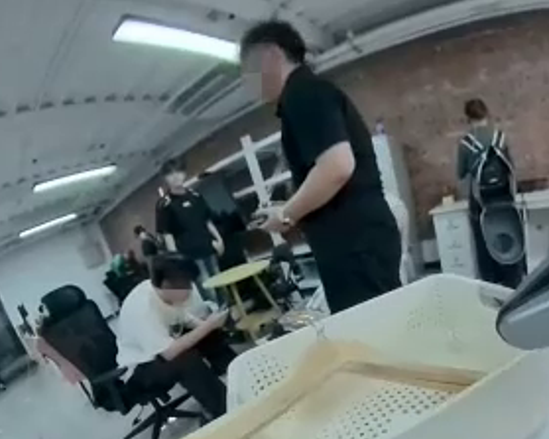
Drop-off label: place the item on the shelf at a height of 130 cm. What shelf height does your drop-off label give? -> The label gives a shelf height of 130 cm.
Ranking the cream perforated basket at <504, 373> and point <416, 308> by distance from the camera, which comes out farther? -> point <416, 308>
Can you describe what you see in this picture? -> I see a tilted view of a brick-walled workspace with several people, including one seated in a black office chair and one standing in a black short-sleeved shirt, with a cream perforated basket in the foreground.
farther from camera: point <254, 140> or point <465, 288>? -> point <254, 140>
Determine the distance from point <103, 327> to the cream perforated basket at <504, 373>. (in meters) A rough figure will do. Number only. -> 2.4
